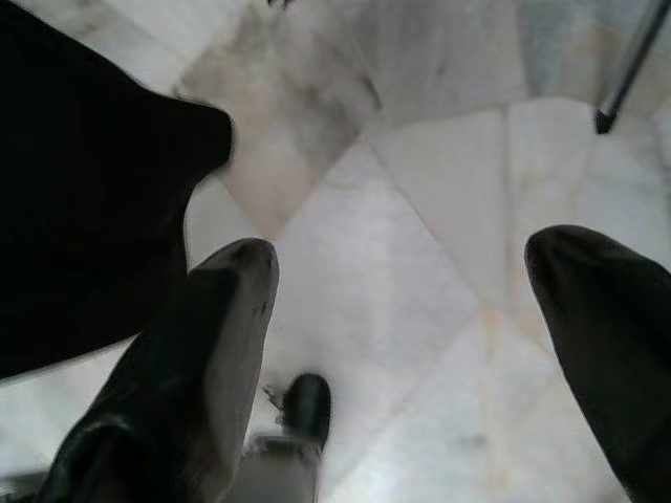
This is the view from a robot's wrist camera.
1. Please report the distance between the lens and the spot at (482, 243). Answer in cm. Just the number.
64.2
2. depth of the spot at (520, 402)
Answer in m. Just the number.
0.617
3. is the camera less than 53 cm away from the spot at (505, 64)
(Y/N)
N
